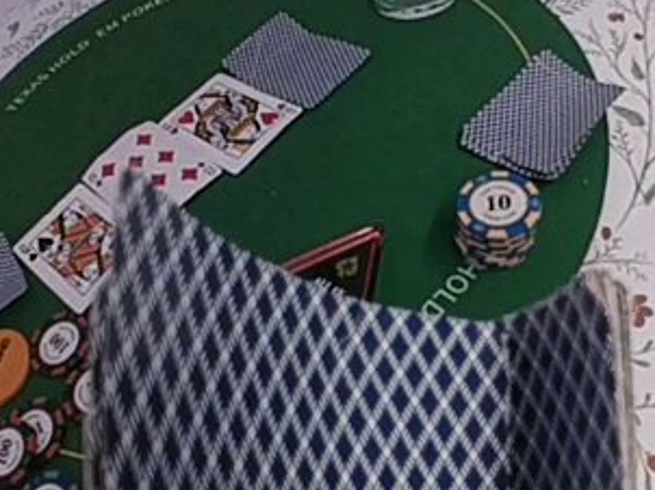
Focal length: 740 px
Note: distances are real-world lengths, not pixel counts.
Measured point to point, the point at <9, 155> and the point at <96, 76> are 87 mm apart.
The estimated depth of the point at <1, 98> from the camera is 559 mm.
The straight-line distance between the point at <489, 452> and the point at <96, 70> is 526 mm.
The camera sees the point at <358, 272> at a depth of 370 mm.
From the viewpoint of this photo, the point at <96, 70> is 542 mm away.
